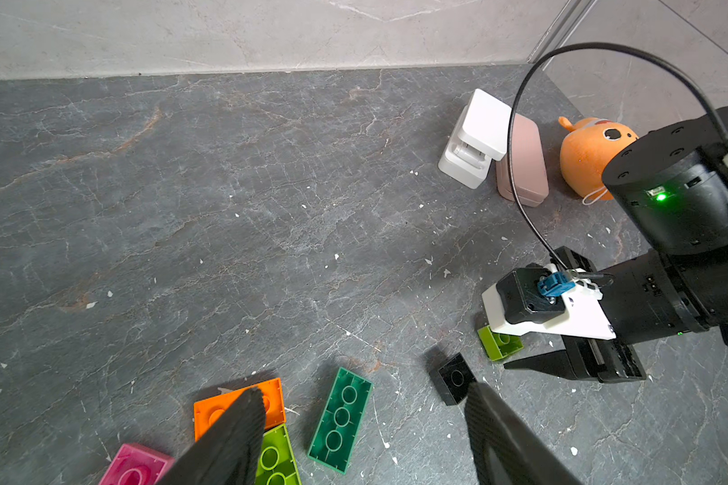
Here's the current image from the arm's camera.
Q1. Is the long lime brick at (277, 480) situated farther than 30 centimetres from the tips of the gripper's fingers, straight-line?
A1. no

Q2. Please indicate whether the orange brick at (276, 398) is to the left or right of the robot's gripper in the image.
A2. left

Q3. Vertically in the frame, which direction is the orange brick at (276, 398) from the long lime brick at (277, 480): down or up?
A3. up

